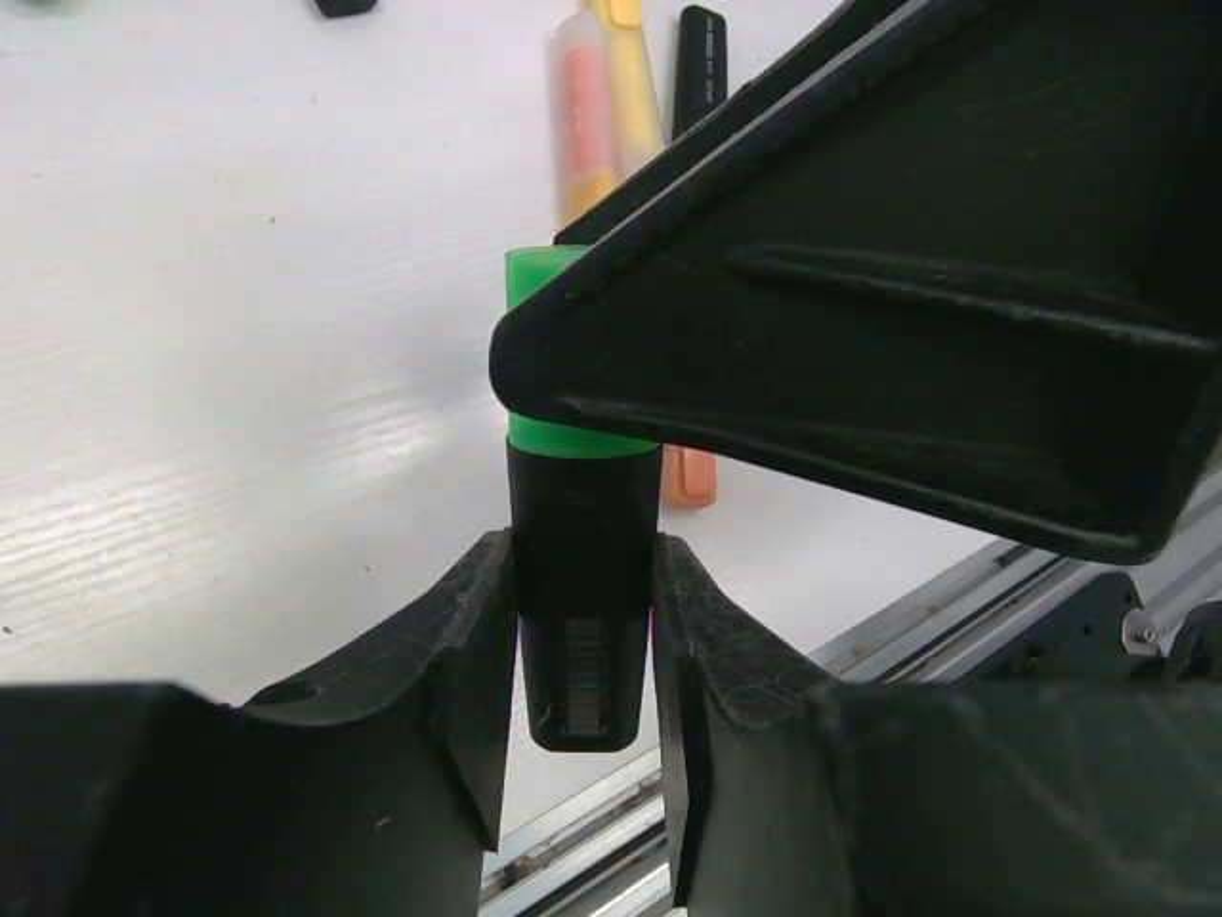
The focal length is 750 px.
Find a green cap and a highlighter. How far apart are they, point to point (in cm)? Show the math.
Green cap: pixel (527, 266), depth ≈ 11.5 cm
Highlighter: pixel (579, 46), depth ≈ 31.6 cm
Difference in the image plane ≈ 14.9 cm
Depth difference = 31.6 - 11.5 = 20.1 cm
Total distance = sqrt(difference in the image plane^2 + depth difference^2) = sqrt(14.9^2 + 20.1^2) = 25.0 cm
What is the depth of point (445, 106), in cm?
30.3
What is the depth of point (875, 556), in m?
0.358
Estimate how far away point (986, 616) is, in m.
0.383
